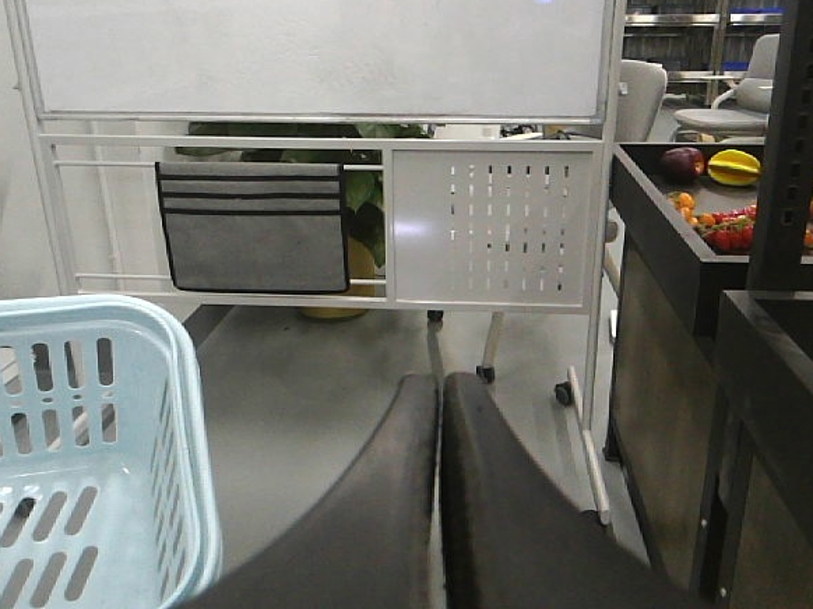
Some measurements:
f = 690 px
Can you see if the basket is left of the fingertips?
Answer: Yes.
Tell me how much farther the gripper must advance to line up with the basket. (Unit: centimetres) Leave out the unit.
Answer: 23.5
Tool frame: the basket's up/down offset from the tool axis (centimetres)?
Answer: down: 23.1
